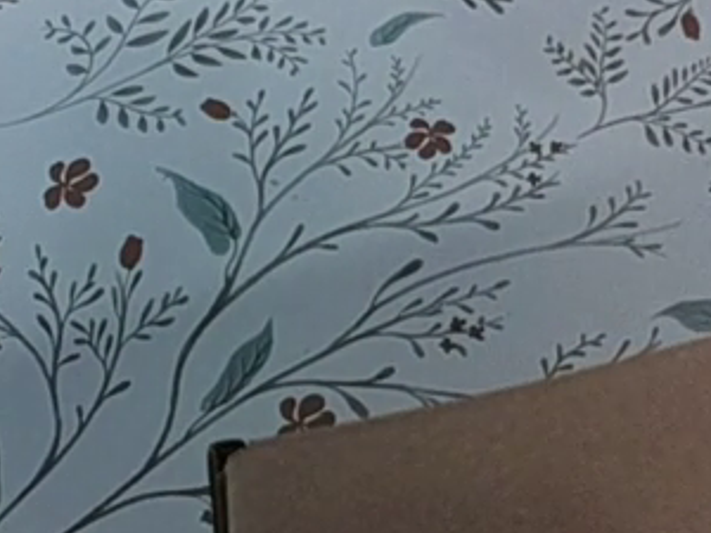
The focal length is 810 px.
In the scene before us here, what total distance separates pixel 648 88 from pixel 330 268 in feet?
0.380

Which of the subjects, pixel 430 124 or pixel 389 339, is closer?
pixel 389 339

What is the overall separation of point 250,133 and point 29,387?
3.73 inches

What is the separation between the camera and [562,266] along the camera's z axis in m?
0.220

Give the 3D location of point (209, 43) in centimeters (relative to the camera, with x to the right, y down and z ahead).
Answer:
(-4.4, -6.9, 23.8)

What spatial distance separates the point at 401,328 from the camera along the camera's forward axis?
213 mm

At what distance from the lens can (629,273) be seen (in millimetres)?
220

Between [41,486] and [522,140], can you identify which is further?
[522,140]

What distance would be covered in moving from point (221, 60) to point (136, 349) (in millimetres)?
91

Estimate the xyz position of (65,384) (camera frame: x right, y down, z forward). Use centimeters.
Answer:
(-7.7, 3.2, 20.4)

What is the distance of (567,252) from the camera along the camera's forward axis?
0.725ft

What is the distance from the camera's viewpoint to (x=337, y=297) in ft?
0.705

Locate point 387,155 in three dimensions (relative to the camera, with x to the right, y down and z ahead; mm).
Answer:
(9, -32, 228)

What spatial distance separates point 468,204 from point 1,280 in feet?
0.438

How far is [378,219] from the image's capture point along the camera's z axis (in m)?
0.222

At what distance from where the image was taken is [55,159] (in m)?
0.225

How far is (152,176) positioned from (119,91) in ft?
0.104

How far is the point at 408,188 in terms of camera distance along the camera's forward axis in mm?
225

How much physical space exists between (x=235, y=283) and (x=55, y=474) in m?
0.071

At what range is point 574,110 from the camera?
0.235 m

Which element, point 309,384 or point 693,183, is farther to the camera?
point 693,183
